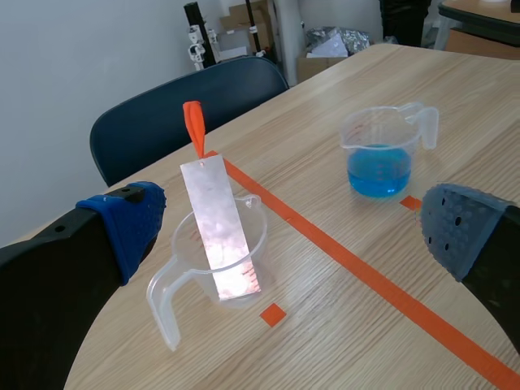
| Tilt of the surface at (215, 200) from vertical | 35 degrees |
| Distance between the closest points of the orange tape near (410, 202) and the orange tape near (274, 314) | 19.8 cm |
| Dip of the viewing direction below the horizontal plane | 40 degrees |
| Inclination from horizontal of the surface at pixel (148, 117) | 54 degrees |
